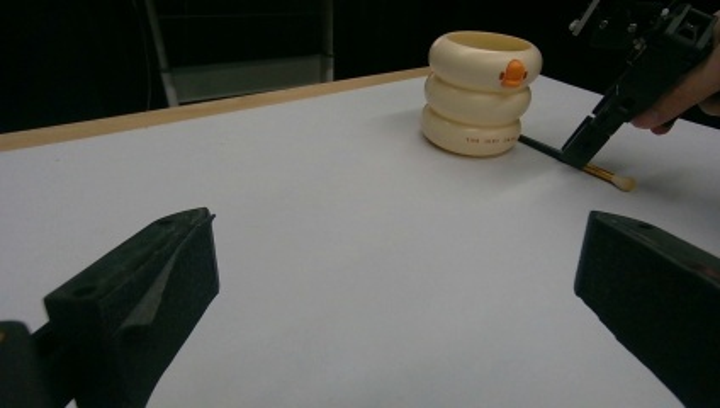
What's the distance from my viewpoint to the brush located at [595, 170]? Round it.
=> I'd estimate 35 cm.
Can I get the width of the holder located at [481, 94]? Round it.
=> Approximately 9 cm.
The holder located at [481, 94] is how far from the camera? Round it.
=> It's 33 cm away.
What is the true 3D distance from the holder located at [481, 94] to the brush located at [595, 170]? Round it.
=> My estimate is 13 cm.
